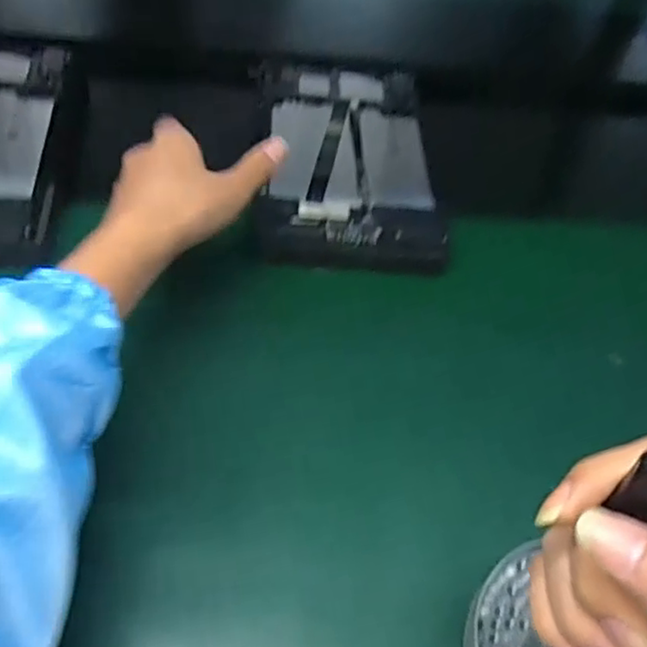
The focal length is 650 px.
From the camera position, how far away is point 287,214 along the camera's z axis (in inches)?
19.45

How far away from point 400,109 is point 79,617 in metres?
0.481

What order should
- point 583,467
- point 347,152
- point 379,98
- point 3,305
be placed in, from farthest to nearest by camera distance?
point 379,98, point 347,152, point 3,305, point 583,467

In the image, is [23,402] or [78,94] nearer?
[23,402]

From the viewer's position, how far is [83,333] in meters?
0.262

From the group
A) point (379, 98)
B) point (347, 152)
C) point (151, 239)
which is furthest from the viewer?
point (379, 98)

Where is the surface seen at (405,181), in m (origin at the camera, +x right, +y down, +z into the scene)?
(0.067, -0.116, 0.534)

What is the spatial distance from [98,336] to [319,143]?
33.7 cm

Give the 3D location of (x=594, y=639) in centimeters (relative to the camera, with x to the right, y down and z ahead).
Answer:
(8.9, 10.4, 21.5)

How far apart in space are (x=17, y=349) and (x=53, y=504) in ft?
0.191

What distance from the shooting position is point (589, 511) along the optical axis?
19.8cm

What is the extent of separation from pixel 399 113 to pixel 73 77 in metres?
0.292

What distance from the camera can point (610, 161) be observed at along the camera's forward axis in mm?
903

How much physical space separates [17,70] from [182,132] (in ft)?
0.798

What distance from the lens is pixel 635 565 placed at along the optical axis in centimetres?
18.6

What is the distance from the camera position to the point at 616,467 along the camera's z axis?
20.6 centimetres

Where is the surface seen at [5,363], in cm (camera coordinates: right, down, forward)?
(-11.1, 1.4, 22.7)

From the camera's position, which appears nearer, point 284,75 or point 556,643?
point 556,643

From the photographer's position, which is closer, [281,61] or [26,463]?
[26,463]

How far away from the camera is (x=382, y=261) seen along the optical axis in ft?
1.600

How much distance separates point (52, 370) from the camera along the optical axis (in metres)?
0.243

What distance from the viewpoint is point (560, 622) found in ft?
0.741

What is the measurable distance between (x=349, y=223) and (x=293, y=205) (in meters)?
0.045
